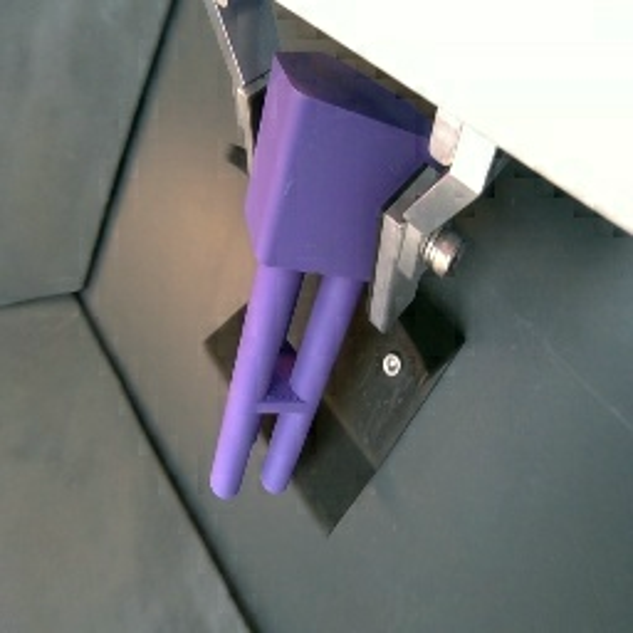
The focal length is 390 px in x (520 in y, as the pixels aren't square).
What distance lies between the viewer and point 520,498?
0.638 feet

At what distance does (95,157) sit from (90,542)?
243mm

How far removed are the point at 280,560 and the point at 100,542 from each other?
0.491 feet

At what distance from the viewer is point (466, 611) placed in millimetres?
212

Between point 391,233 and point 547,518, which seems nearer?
point 391,233

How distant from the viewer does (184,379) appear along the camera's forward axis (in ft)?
1.05

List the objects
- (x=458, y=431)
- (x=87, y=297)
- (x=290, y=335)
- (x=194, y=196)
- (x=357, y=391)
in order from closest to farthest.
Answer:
(x=458, y=431)
(x=357, y=391)
(x=290, y=335)
(x=194, y=196)
(x=87, y=297)

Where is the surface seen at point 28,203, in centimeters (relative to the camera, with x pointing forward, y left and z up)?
(34.6, 25.5, 7.6)

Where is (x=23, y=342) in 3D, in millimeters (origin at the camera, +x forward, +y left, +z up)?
(372, 279, -19)

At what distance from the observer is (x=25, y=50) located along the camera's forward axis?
0.30 m

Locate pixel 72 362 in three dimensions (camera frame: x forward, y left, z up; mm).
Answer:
(364, 225, -33)

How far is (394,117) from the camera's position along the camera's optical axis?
0.401 feet

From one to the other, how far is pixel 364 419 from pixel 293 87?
160 mm

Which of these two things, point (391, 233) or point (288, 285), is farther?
point (288, 285)

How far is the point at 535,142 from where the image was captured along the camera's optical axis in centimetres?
6.5

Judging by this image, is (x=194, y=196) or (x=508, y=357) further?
(x=194, y=196)

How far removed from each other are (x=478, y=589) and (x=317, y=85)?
20.8cm

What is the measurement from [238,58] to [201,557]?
0.909 feet

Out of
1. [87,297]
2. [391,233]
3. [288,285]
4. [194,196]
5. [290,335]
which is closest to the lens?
[391,233]

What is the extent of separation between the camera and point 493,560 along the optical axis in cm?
20.3

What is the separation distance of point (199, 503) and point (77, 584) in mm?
99

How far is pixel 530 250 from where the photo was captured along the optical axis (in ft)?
0.61

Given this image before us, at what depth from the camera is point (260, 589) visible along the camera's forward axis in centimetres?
29.1
